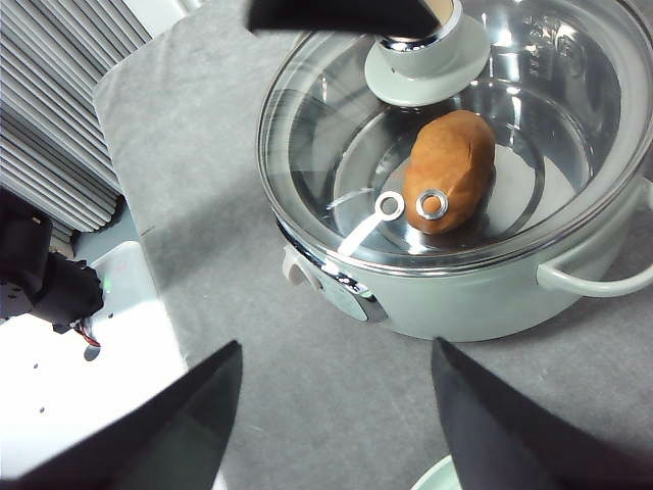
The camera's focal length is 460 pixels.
Q1. What does the potato at column 451, row 168 measure across? (in centimeters) Leave out the unit.
A1. 6.0

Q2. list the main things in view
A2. pot with glass lid, brown potato-like item, grey surface, black gripper fingers, part of a pale green rim

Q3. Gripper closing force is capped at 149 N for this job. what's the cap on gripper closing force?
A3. 149 N

Q4. How long is the potato at column 451, row 168, as best you can tell? (in centimeters) Leave out the unit.
A4. 9.0

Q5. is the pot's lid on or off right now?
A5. The glass lid is on the pot.

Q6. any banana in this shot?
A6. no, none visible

